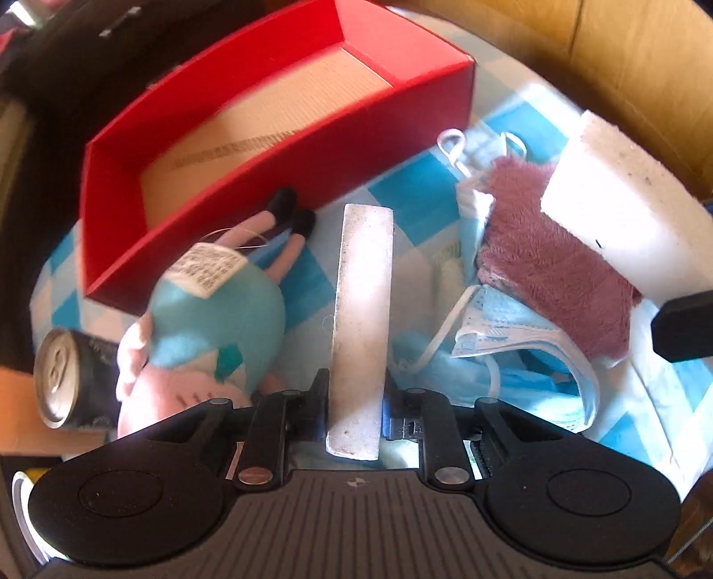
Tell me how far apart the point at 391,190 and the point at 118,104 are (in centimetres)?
69.1

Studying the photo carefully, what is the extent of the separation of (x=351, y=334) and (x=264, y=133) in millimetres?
200

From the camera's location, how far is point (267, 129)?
233mm

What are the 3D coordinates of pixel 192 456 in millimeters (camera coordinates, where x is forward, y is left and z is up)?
(64, 37, -36)

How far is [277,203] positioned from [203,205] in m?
0.039

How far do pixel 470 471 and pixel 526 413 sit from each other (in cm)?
3.3

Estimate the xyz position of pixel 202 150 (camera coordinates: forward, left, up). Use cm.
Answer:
(24.1, 12.9, 12.8)

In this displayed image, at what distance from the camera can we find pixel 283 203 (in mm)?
168

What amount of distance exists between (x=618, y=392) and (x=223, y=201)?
0.241m

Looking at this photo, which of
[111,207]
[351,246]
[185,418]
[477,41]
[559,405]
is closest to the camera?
[185,418]

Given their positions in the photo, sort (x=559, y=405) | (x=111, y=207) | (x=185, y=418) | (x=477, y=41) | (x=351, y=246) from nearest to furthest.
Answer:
(x=185, y=418)
(x=351, y=246)
(x=559, y=405)
(x=111, y=207)
(x=477, y=41)

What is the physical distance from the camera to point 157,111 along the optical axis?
214 millimetres

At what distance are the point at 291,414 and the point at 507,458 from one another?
0.061m

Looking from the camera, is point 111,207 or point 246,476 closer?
point 246,476

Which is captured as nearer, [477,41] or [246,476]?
[246,476]

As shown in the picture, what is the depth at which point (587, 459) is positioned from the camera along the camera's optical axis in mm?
56

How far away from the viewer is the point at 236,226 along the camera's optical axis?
0.521 feet

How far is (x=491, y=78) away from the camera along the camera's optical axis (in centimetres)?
20.9

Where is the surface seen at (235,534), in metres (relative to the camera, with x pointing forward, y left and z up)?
(0.044, 0.020, -0.040)

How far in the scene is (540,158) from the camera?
184mm

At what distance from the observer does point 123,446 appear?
6.2 centimetres

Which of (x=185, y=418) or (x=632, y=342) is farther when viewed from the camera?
(x=632, y=342)

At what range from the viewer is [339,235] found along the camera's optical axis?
0.648ft
